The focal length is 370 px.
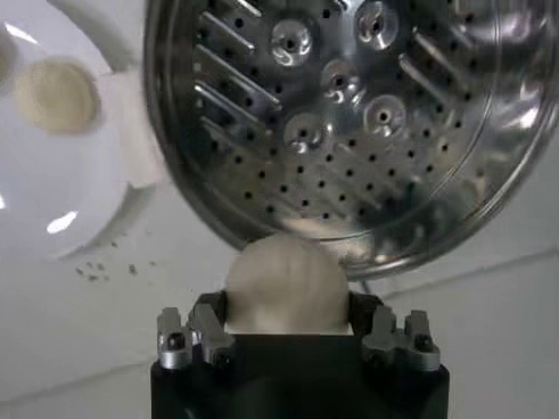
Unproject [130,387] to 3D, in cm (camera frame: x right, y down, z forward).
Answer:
(-20.4, 24.3, 49.8)

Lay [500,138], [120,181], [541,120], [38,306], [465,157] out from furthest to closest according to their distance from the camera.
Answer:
[38,306], [120,181], [465,157], [500,138], [541,120]

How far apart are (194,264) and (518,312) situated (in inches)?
17.11

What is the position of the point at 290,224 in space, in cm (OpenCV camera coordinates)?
(1.0, 1.5, 35.3)

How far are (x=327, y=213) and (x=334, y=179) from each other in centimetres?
3.3

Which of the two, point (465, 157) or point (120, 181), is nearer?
point (465, 157)

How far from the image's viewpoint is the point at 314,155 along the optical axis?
0.337m

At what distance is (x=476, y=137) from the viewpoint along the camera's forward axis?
0.337m

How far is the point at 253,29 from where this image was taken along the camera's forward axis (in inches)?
11.60

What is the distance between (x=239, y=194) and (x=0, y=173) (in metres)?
0.321

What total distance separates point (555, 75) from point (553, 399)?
0.315 m

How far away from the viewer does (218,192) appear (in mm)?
322

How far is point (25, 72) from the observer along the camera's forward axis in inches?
15.95

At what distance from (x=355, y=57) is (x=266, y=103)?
0.270ft

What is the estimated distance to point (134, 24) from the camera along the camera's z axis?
0.408m

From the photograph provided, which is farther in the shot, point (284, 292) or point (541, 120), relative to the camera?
point (541, 120)

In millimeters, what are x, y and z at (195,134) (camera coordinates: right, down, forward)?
(-70, -62, 309)

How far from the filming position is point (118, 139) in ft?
0.860

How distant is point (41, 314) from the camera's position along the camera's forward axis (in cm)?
51.6

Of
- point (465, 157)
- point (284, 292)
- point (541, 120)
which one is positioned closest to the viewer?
point (284, 292)

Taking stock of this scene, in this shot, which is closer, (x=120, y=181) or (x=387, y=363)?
(x=387, y=363)

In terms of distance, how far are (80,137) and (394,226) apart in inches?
14.50

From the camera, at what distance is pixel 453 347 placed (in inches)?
18.00
